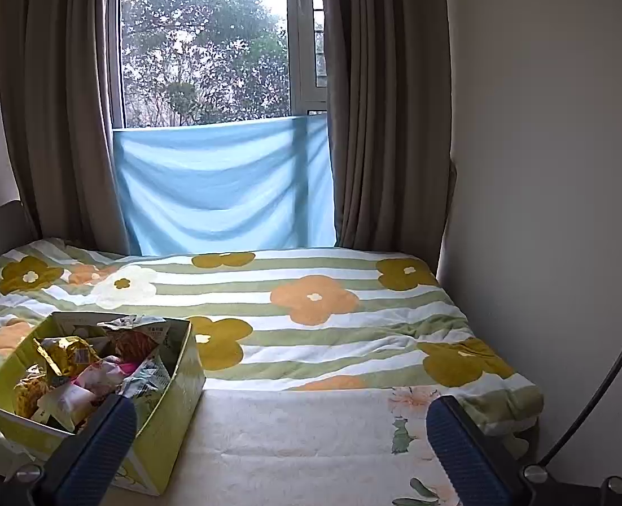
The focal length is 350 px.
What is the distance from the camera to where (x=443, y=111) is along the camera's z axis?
1.330 m

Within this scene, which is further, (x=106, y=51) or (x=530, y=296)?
(x=106, y=51)

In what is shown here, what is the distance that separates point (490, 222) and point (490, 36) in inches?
26.74

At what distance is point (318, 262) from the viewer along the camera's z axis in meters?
1.385

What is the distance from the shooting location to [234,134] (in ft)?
5.140

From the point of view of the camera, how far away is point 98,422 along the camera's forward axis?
0.081 m

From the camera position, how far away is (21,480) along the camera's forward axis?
0.159 feet

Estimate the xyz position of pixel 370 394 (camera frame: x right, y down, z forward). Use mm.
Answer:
(102, 230, 533)

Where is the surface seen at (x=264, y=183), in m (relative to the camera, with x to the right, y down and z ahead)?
(-0.221, -0.340, 1.656)

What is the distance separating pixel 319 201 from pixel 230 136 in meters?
0.538

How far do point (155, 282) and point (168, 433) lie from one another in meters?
0.962

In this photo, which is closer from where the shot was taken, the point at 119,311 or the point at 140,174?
the point at 119,311

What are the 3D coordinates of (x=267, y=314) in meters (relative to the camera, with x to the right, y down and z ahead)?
(-0.135, 0.193, 1.072)

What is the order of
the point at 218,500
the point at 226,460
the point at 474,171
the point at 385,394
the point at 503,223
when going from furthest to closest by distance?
the point at 474,171, the point at 503,223, the point at 385,394, the point at 226,460, the point at 218,500

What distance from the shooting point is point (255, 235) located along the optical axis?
5.666 feet

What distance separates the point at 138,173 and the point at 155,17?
85.5 centimetres

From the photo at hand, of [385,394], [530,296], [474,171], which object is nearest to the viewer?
[385,394]

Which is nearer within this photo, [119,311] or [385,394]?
[385,394]

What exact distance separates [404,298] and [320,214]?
28.88 inches

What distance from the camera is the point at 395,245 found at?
1.626 m

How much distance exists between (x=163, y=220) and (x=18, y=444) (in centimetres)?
145.9

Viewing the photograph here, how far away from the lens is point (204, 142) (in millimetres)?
1562

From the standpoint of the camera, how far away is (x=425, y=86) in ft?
4.277
